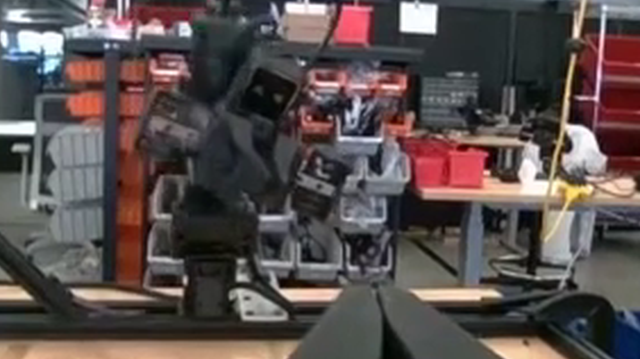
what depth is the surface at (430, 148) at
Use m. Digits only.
2.45
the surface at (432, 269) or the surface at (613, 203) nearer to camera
surface at (613, 203)
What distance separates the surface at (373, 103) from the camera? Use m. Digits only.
2.30
